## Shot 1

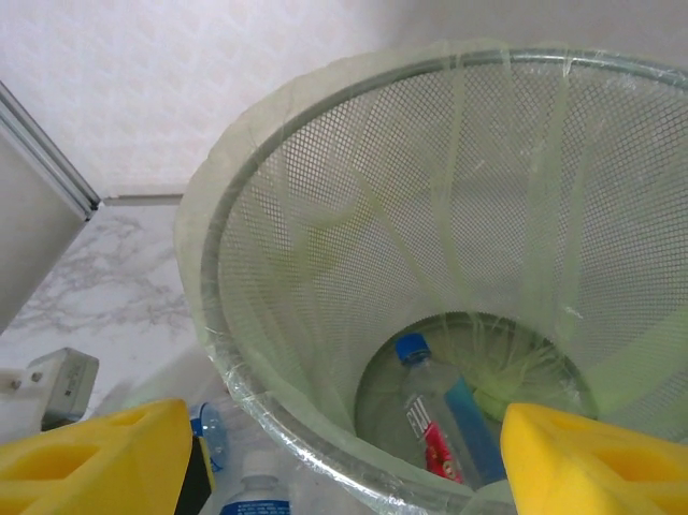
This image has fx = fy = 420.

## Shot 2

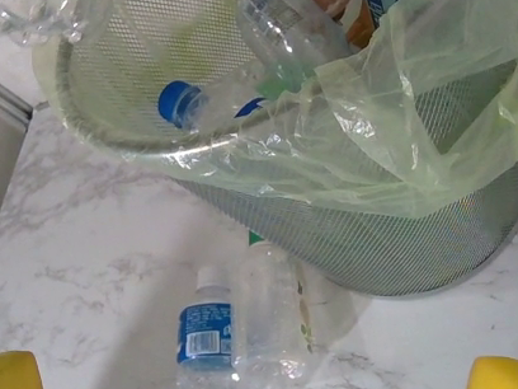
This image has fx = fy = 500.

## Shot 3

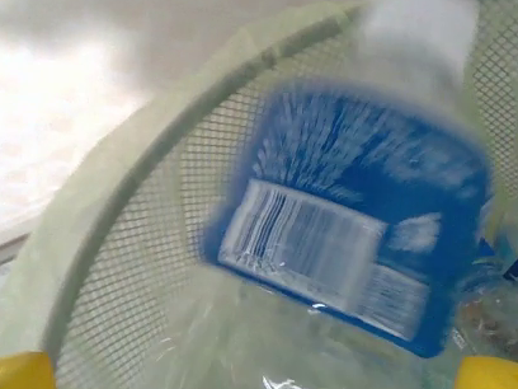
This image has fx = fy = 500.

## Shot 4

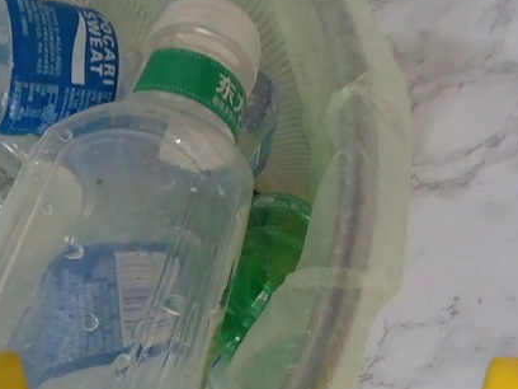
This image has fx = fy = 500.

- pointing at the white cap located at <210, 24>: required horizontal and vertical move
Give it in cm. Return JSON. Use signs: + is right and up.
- {"right_cm": -1.6, "up_cm": 5.1}
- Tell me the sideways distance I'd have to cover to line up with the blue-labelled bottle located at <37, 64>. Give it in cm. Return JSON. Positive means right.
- {"right_cm": -8.9}
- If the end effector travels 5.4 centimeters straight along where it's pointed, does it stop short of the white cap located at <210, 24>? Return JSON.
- {"answer": true}
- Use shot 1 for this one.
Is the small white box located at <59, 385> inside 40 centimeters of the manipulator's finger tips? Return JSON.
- {"answer": true}
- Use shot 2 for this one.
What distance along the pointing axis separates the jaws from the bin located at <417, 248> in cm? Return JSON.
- {"answer_cm": 20.7}
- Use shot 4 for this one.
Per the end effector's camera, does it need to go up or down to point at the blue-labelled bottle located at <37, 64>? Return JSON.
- {"answer": "up"}
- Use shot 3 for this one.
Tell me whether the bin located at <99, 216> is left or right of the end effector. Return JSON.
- {"answer": "left"}
